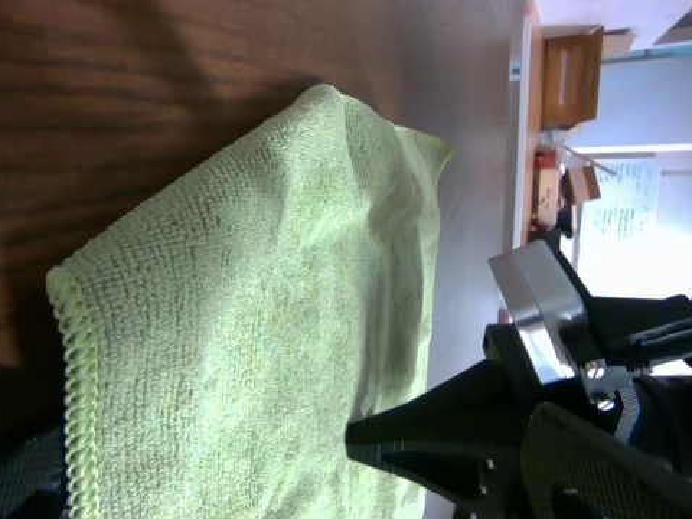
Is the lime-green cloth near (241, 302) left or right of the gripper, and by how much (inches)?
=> 0.7 inches left
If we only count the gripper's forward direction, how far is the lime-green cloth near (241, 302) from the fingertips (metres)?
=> 0.045 metres
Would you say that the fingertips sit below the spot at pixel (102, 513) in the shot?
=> no
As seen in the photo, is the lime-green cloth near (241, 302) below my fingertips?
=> no
